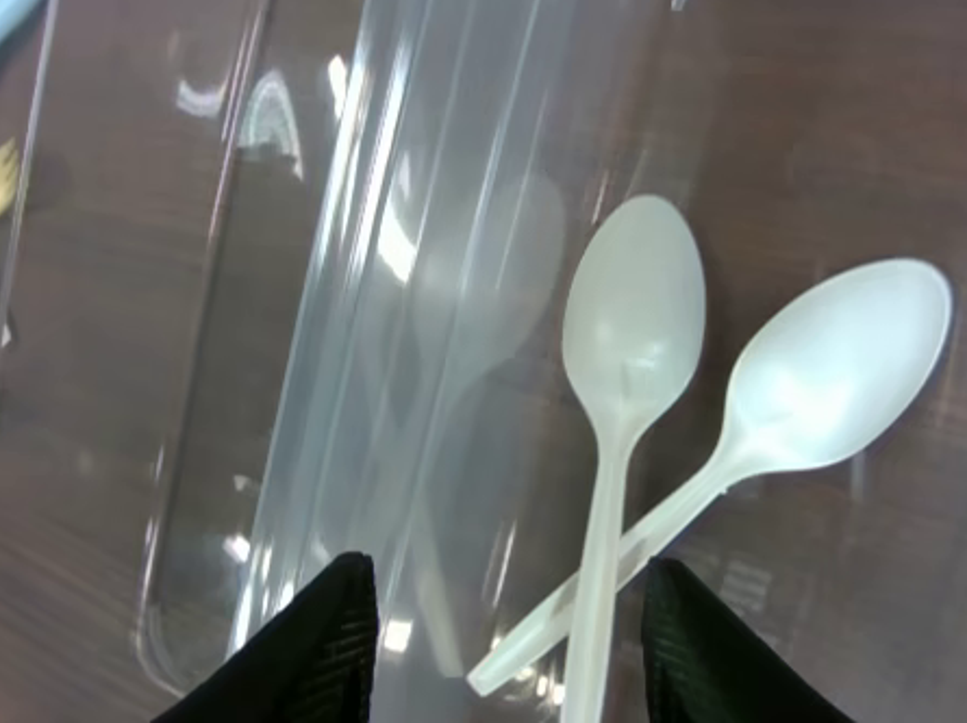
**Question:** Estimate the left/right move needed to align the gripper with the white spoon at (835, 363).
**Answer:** 81 mm right

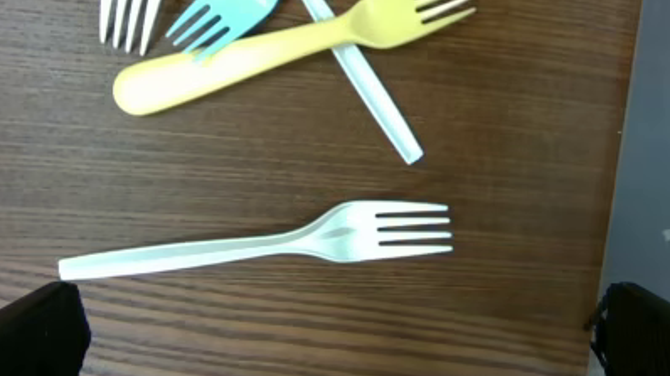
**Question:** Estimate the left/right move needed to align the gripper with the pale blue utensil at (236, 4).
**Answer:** 46 mm left

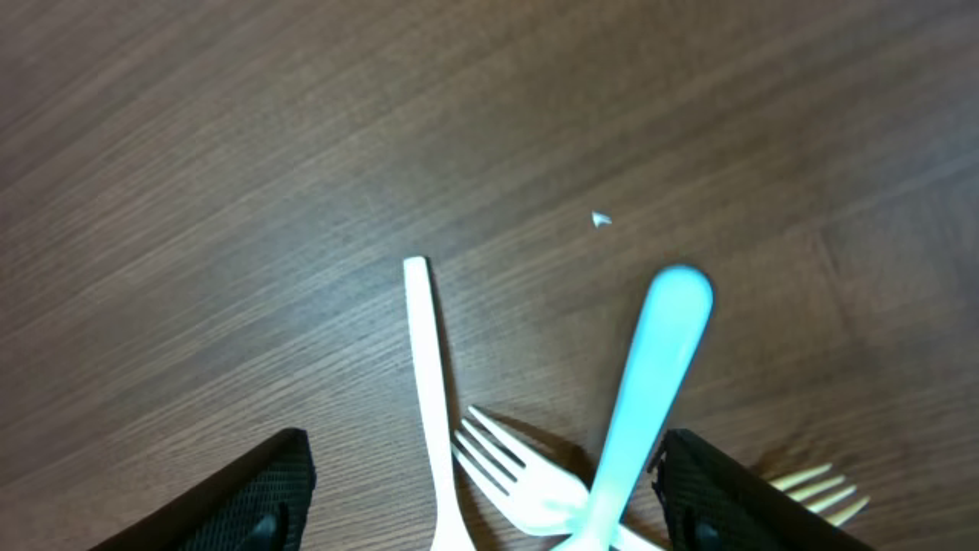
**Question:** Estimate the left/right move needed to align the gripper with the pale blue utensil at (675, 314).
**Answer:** 65 mm right

